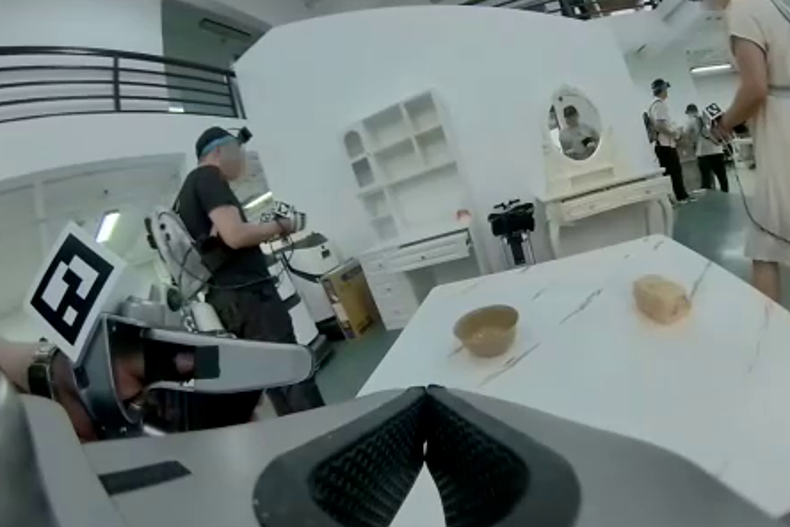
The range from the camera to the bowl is 19.0 inches.
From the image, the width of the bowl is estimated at 4.1 inches.
